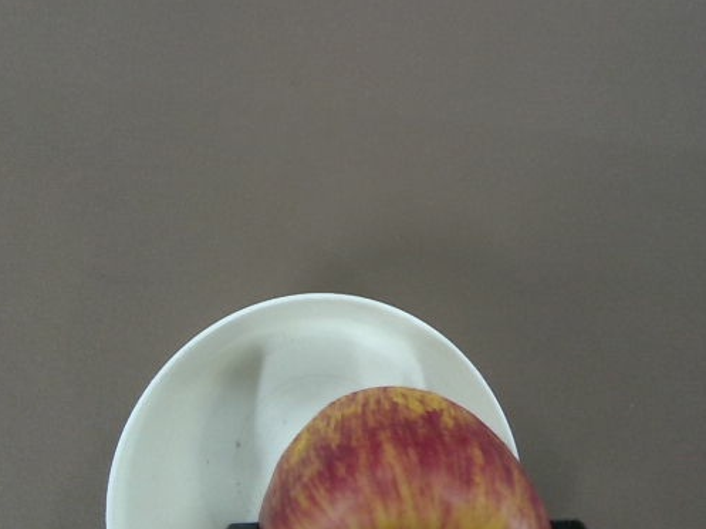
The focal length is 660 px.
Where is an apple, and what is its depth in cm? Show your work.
Pixel: (389, 460)
Opposite edges: (280, 459), (516, 459)
Apparent size = 516 - 280 = 236 px
Real size ~ 5.4 cm
Depth = focal length * real size / apparent size = 660 * 5.4 / 236 = 15.1 cm
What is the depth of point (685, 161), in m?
0.254
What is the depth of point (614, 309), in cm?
24.6
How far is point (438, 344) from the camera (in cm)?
20.7
